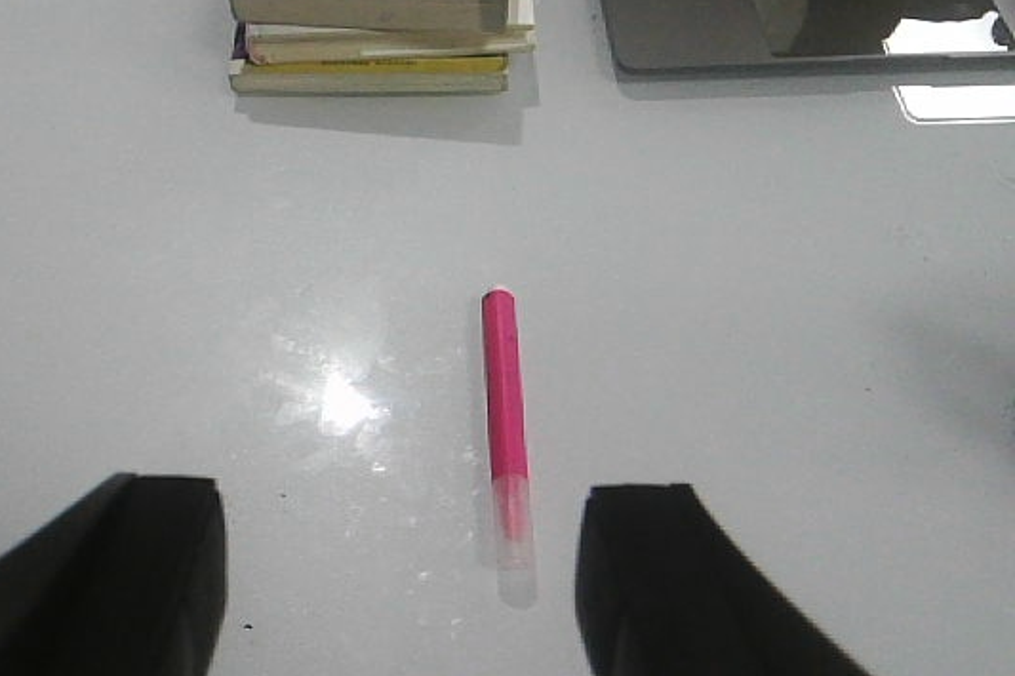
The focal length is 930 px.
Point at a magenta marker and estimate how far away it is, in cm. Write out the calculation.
Position in the image: (501, 339)
Edges: (496, 288), (516, 567)
Span in the image = sqrt((516 - 496)^2 + (567 - 288)^2) = 280 px
True span: about 12.5 cm
Depth = focal length * true span / span in the image = 930 * 12.5 / 280 = 41.5 cm
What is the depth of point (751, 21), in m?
0.54
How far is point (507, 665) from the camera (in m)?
0.35
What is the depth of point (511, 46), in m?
0.51
